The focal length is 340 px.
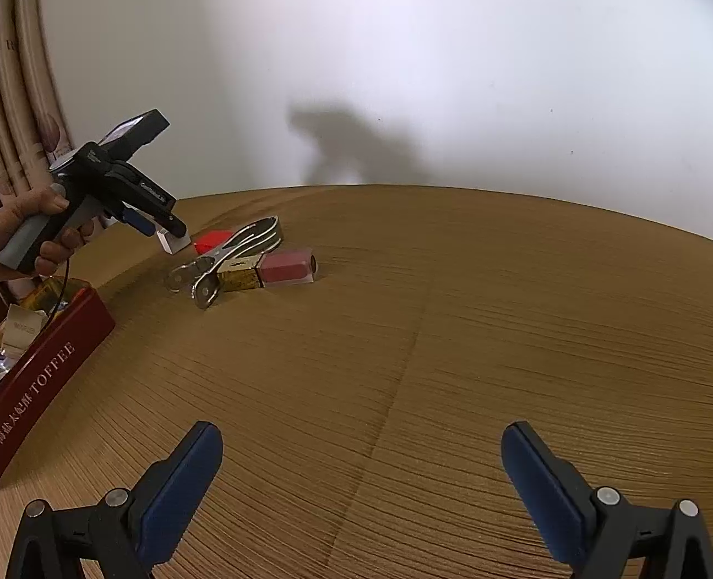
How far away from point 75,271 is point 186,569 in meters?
0.598

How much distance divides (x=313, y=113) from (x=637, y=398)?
454 millimetres

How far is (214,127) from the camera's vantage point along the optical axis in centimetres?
48.5

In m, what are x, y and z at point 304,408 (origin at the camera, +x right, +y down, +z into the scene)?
(-0.029, 0.064, 0.176)

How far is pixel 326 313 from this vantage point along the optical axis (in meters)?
0.239

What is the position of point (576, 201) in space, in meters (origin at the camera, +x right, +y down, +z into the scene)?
(0.249, -0.109, 0.322)

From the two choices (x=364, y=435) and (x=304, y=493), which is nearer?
(x=304, y=493)

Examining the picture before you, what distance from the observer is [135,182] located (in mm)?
269

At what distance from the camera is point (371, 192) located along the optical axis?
0.414 m

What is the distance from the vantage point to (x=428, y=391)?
17.2 cm

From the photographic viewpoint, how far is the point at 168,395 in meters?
0.198

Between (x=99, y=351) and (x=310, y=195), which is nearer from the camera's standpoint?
(x=99, y=351)

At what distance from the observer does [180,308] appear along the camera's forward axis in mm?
282

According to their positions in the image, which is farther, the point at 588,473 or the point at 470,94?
the point at 470,94

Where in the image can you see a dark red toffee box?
[27, 377]

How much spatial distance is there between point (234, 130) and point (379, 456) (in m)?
0.510

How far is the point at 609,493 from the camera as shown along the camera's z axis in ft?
0.181

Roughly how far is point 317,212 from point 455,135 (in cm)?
18.5

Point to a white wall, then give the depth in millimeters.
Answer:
[473, 63], 291 millimeters
